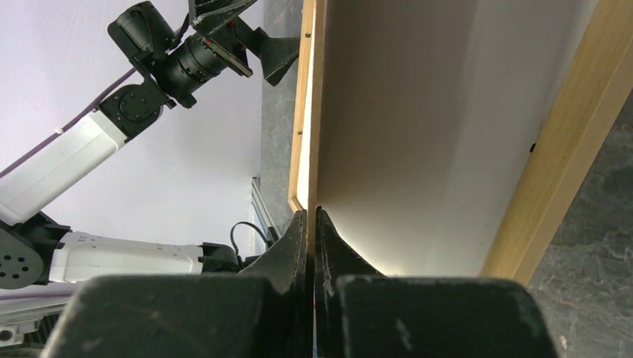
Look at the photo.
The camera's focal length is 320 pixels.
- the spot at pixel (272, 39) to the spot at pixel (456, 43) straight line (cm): 32.4
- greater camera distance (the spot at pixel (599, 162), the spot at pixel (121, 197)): spot at pixel (121, 197)
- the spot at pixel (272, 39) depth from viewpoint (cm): 44.1
